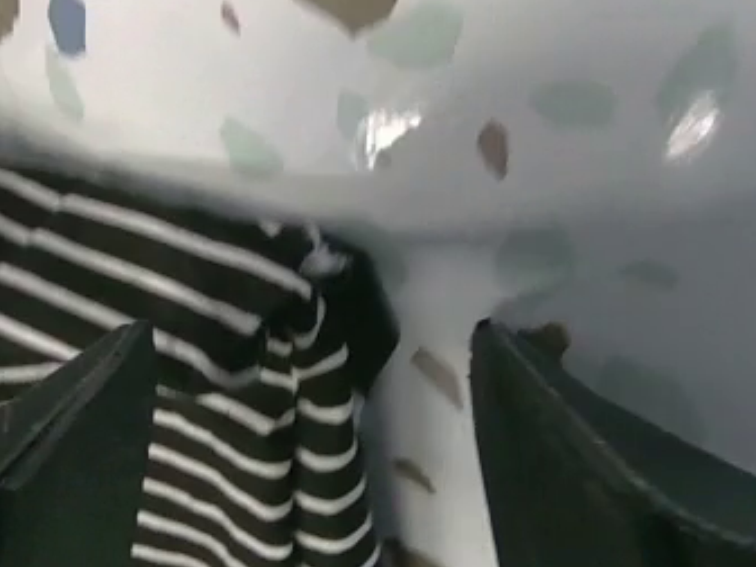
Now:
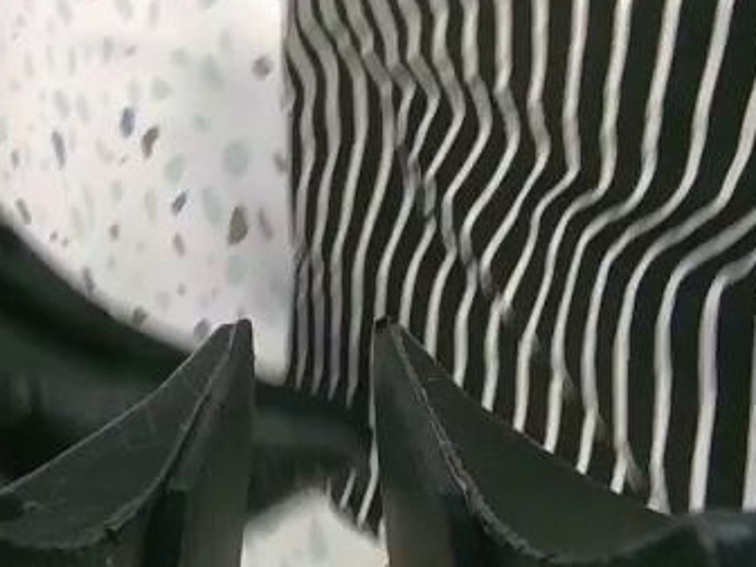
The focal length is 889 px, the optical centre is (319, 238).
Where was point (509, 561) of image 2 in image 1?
on the gripper
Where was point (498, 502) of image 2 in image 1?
on the gripper
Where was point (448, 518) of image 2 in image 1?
on the gripper
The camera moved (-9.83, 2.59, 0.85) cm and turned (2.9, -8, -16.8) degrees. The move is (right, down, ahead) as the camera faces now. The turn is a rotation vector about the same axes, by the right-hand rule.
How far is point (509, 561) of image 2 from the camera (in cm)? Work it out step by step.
Match in image 1: it moves with the camera, so can't triangulate
Estimated depth ≈ 4.9 cm
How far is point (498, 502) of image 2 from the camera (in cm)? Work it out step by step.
Match in image 1: it moves with the camera, so can't triangulate
Estimated depth ≈ 7.4 cm
